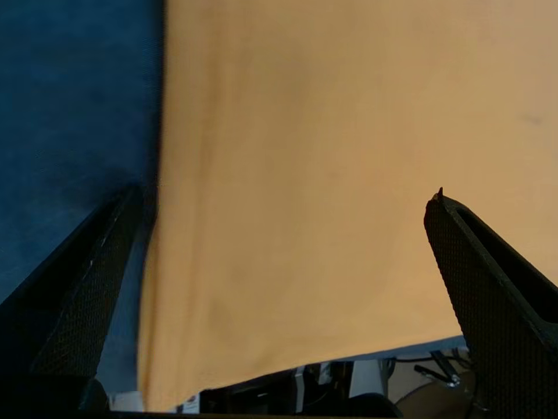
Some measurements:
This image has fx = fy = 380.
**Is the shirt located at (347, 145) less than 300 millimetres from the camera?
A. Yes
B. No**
A. Yes

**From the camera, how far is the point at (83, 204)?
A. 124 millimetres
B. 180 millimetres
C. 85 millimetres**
A. 124 millimetres

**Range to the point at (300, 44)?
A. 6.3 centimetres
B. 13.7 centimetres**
B. 13.7 centimetres

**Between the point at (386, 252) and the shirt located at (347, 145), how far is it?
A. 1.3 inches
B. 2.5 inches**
B. 2.5 inches

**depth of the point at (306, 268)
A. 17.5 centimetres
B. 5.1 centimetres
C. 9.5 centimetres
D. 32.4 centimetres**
A. 17.5 centimetres

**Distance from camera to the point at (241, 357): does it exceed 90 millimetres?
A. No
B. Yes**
B. Yes

